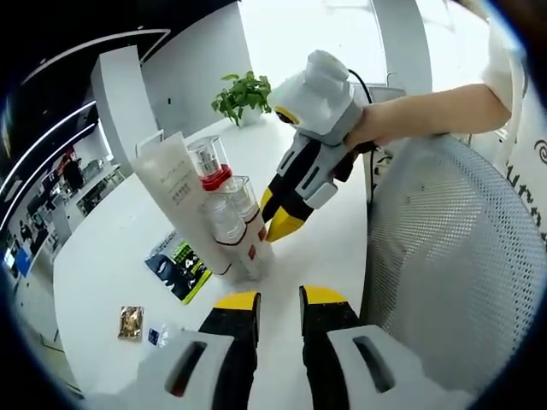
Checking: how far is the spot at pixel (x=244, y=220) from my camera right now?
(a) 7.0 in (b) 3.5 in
a
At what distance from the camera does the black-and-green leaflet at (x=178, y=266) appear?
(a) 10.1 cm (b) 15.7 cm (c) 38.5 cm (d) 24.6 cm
d
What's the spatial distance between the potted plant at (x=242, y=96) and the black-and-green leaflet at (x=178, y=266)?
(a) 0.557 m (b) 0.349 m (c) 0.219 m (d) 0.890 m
d
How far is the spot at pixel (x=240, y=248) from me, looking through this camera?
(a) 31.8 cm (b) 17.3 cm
b
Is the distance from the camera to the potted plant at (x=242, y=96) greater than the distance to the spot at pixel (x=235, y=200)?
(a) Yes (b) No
a
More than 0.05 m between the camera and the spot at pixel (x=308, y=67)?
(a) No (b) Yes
b
